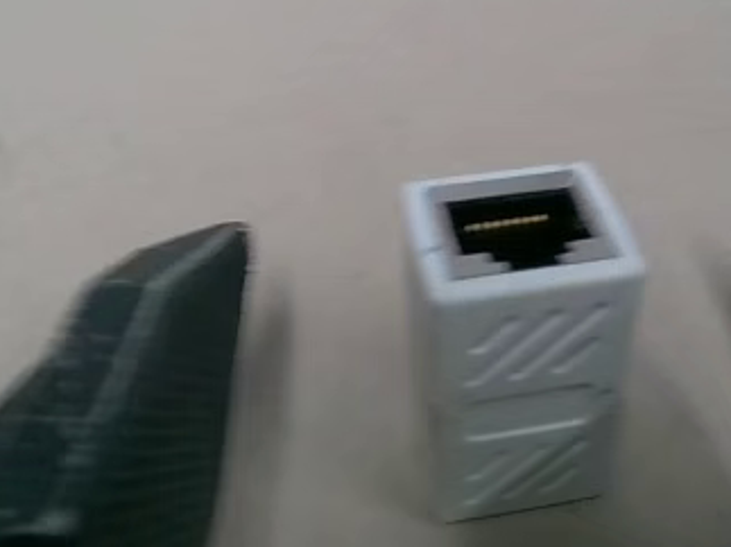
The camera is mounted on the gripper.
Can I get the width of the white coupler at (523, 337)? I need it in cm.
1.9 cm or so.

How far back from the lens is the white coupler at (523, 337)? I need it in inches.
Its depth is about 3.2 in.

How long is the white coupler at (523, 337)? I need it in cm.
Approximately 3.4 cm.

